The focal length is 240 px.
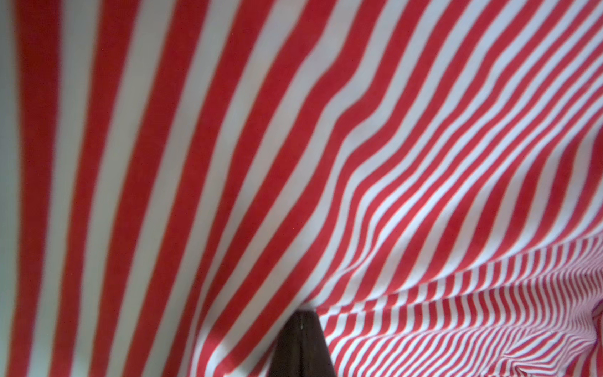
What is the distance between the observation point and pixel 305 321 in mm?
84

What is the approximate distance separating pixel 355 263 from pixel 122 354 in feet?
0.273

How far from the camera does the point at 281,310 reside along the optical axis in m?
0.086

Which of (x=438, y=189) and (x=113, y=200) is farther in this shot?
(x=438, y=189)

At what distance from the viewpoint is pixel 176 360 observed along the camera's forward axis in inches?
3.24

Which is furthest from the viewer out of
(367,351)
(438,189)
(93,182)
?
(367,351)

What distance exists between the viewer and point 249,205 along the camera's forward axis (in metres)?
0.072

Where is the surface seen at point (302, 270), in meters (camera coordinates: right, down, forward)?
(0.000, 0.027, 0.083)

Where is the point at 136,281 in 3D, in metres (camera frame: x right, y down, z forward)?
(-0.048, 0.025, 0.069)

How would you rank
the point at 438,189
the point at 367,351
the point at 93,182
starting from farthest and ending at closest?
the point at 367,351
the point at 438,189
the point at 93,182

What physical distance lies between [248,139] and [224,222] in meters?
0.025

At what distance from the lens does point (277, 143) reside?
67mm

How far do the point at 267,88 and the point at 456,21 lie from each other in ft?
0.169

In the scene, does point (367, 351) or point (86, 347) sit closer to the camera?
point (86, 347)

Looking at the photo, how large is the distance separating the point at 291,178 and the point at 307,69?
2.8 cm

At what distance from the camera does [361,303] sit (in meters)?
0.104

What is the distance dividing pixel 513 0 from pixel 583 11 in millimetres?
25

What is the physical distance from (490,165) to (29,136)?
131 mm

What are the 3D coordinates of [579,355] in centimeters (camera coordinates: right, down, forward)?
(22.0, 12.3, 18.8)

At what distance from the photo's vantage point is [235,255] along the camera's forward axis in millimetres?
78

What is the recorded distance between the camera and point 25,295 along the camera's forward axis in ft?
0.200

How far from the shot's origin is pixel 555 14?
66mm

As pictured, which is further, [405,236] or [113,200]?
[405,236]
